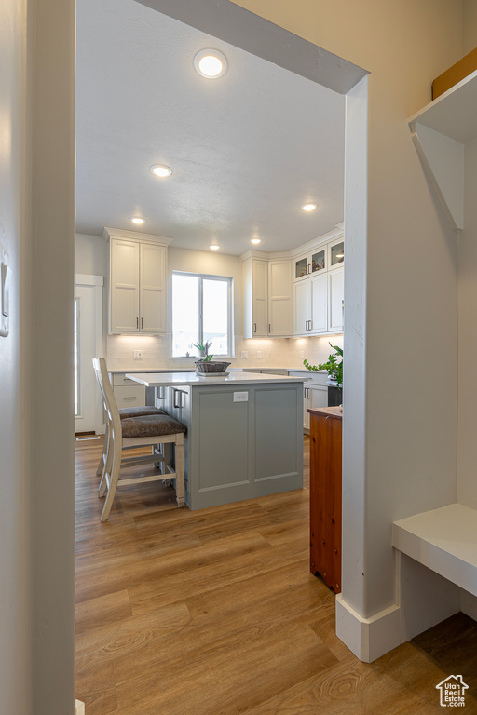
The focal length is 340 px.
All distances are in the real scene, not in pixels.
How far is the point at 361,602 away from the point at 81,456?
125 inches

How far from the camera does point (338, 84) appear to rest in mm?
1215

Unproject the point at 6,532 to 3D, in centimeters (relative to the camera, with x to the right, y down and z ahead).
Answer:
(-32, 24, 47)

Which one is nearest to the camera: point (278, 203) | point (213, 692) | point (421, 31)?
point (213, 692)

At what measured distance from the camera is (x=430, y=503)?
4.34 ft

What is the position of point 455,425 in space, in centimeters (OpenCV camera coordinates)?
(89, 28, 140)

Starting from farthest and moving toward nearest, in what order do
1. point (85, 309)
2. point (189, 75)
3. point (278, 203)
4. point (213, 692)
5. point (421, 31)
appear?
point (85, 309) → point (278, 203) → point (189, 75) → point (421, 31) → point (213, 692)

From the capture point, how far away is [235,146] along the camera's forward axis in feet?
8.82

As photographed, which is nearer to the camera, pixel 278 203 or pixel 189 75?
pixel 189 75

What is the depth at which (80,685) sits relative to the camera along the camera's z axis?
43.7 inches

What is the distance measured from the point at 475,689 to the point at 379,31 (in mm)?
2217

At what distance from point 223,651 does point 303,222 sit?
417cm

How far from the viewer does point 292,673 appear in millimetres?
1142

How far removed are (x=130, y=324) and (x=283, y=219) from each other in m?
2.39

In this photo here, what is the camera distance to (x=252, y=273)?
5359 mm

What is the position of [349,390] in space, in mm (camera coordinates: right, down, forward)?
(411, 122, 1253)

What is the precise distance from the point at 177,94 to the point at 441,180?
1715mm

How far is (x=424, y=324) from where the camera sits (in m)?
1.30

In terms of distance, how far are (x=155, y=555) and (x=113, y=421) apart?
2.87ft

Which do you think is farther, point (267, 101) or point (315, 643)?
point (267, 101)

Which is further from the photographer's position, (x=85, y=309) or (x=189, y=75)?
(x=85, y=309)

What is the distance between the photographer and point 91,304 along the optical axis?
4.62 m

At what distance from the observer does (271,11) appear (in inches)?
38.8
